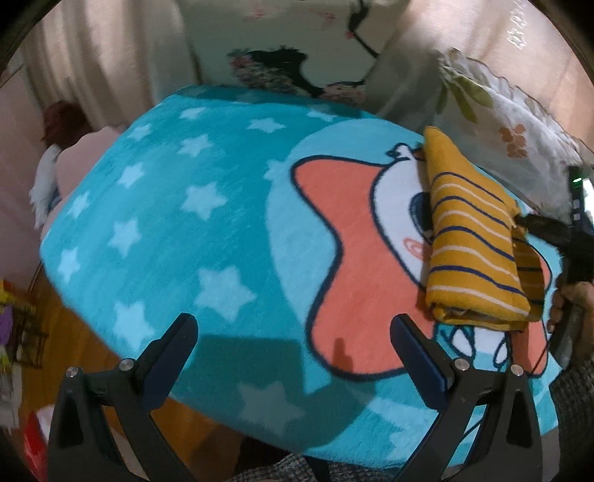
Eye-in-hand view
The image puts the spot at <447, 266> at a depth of 18.6 centimetres.
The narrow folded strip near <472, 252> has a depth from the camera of 17.8 centimetres.
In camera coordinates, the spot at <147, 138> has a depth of 30.6 centimetres.
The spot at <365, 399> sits 16.5 centimetres from the camera.
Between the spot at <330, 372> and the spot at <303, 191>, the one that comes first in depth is the spot at <330, 372>.
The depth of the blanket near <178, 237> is 22.9 centimetres.
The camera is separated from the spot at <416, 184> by 28.3 centimetres.
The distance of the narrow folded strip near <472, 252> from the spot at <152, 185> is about 39.4 centimetres.
